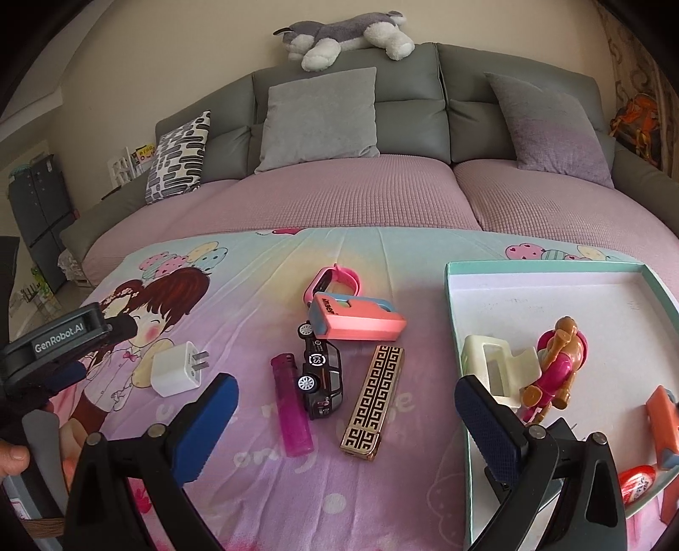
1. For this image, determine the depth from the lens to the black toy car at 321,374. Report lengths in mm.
159
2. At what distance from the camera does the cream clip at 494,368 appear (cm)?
13.9
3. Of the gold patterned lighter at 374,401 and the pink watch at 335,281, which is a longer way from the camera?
pink watch
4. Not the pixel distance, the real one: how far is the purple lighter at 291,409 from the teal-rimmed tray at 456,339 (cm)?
11.9
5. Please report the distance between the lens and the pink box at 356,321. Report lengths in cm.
17.6
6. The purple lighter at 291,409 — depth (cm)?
16.3
